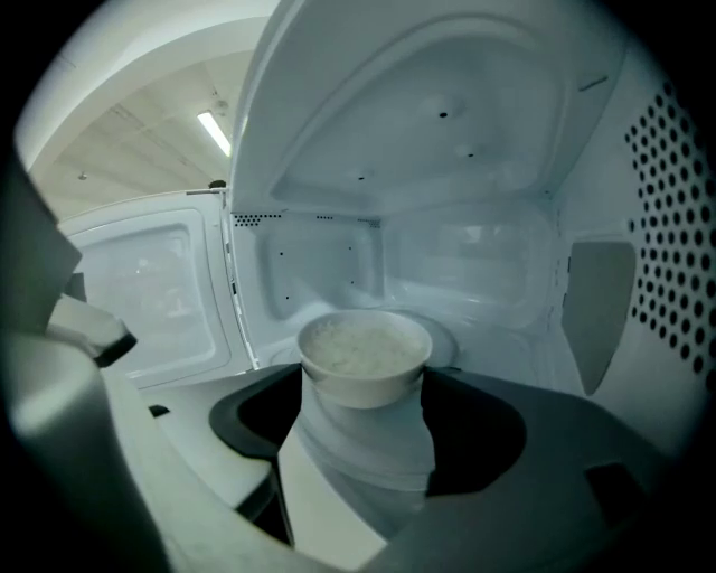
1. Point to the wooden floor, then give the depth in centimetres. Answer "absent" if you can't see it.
absent
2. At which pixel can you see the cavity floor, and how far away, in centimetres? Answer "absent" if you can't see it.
[498, 353], 14.5 cm
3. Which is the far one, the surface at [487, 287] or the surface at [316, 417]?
Of the surface at [487, 287] and the surface at [316, 417], the one farther from the camera is the surface at [487, 287].
